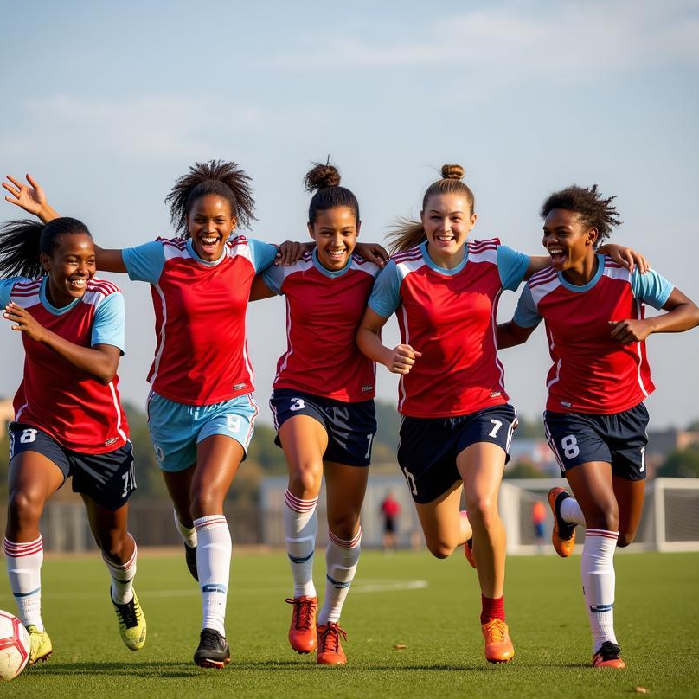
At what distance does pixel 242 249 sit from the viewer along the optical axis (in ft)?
24.2

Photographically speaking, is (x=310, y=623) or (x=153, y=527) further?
(x=153, y=527)

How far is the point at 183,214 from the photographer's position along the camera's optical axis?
7851mm

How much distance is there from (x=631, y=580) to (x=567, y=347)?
1193cm

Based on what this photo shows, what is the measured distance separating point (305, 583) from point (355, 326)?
5.23 feet

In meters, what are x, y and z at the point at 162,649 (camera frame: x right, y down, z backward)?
(-1.30, 2.08, -8.23)

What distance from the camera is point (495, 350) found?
7.12 m

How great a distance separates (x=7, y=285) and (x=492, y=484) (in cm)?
327

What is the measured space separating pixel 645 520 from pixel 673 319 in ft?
120

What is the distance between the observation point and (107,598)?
15.5 metres

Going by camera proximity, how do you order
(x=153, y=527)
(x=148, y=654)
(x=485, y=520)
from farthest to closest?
(x=153, y=527)
(x=148, y=654)
(x=485, y=520)

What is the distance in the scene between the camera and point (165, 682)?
19.9 feet

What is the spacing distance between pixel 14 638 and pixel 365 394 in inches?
97.6

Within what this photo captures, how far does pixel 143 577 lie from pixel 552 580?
26.5 feet

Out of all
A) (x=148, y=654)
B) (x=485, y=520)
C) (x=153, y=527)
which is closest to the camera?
(x=485, y=520)

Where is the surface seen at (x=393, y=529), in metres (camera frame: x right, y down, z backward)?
(1.45, 5.95, -39.48)

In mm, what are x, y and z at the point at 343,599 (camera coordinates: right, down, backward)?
(-40, 1541, -7340)

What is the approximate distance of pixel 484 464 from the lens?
21.8 feet

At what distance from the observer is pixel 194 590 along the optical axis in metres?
17.1

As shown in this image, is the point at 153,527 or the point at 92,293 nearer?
the point at 92,293

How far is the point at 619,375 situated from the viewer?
7.08 meters

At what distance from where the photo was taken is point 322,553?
4078 cm
